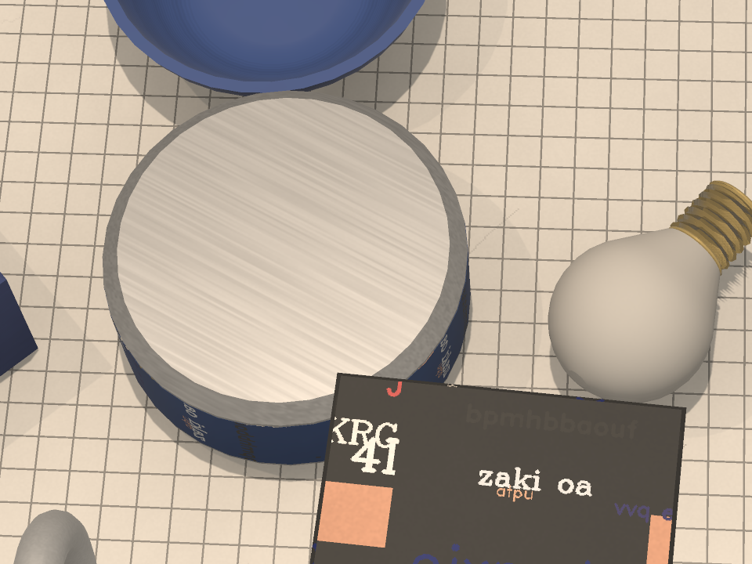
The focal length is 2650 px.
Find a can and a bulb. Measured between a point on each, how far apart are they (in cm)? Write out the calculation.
Can: at (283, 269), depth ≈ 61.0 cm
Bulb: at (648, 301), depth ≈ 59.8 cm
Offset across the image ≈ 8.3 cm
Depth offset = 61.0 - 59.8 = 1.2 cm
Total distance = √(offset across the image² + depth offset²) = √(8.3² + 1.2²) = 8.4 cm
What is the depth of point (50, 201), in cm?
65.9
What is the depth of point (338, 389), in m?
0.456
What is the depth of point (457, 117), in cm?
66.2
